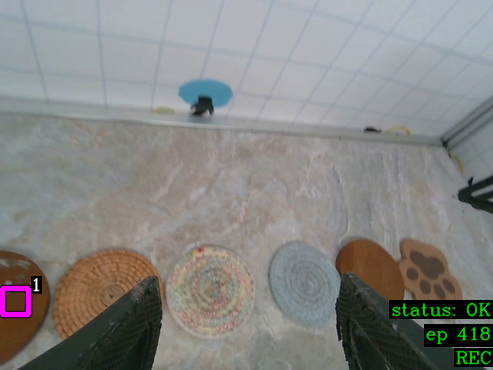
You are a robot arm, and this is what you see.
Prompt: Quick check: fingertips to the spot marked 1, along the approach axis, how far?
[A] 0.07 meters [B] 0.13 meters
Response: B

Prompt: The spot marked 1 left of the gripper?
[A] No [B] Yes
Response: B

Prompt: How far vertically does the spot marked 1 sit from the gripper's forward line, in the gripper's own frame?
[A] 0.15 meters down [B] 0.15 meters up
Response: A

